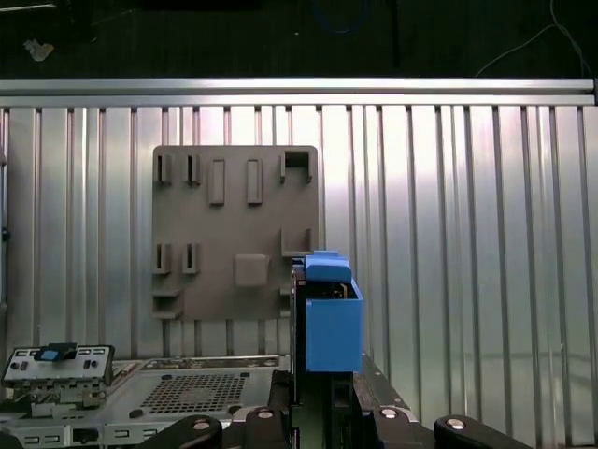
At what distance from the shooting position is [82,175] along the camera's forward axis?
461 mm

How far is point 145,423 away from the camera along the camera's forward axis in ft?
0.943

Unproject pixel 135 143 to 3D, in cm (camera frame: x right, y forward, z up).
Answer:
(-20.9, 46.8, 10.9)

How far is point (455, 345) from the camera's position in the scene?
1.571 feet

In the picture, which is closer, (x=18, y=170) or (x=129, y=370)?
(x=129, y=370)

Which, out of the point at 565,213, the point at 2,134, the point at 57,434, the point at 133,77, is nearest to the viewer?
the point at 57,434

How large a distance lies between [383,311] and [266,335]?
0.500 feet

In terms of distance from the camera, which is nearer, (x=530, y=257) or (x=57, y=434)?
(x=57, y=434)

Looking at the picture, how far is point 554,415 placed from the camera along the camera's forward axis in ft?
1.580

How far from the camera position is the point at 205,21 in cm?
131.8

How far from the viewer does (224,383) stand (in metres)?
0.370

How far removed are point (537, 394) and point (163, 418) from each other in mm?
468

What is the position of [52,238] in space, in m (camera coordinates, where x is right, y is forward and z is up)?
(-0.309, 0.458, -0.012)

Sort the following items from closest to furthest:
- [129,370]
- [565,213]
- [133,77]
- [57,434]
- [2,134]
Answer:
[57,434], [129,370], [2,134], [565,213], [133,77]

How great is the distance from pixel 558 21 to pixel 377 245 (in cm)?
154.0

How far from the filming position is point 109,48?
129.7 centimetres

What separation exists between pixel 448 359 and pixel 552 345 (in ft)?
0.473

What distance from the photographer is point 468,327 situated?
0.481 metres

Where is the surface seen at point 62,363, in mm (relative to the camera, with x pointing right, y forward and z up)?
(-213, 327, -120)

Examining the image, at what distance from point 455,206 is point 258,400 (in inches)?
13.51

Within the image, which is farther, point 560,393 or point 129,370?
point 560,393

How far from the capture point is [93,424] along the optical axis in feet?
0.942

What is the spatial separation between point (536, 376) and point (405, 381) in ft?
0.583
